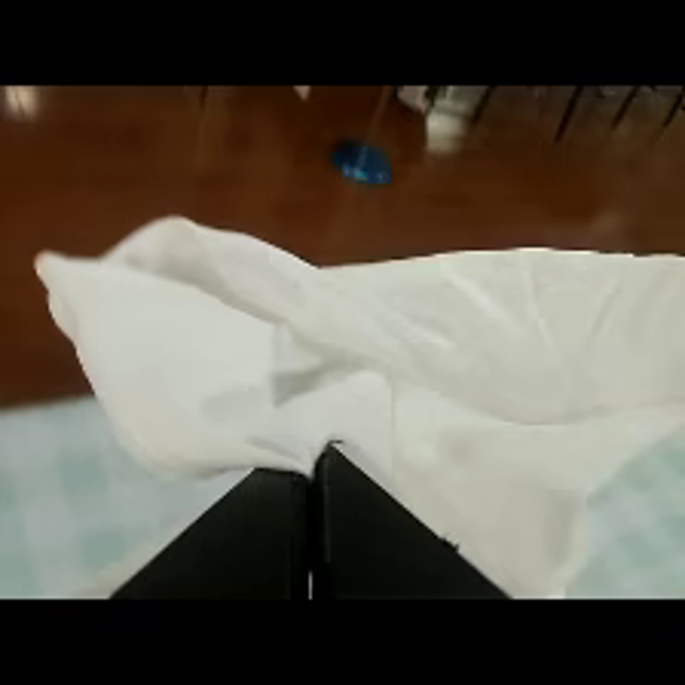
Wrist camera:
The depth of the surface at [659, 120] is 343 cm.
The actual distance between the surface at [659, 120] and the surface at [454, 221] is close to 172 cm.
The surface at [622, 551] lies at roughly 79 cm from the camera.
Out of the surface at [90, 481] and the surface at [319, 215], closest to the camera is the surface at [90, 481].
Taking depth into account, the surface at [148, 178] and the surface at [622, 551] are 149 cm apart.
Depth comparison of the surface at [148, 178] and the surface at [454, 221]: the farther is the surface at [454, 221].
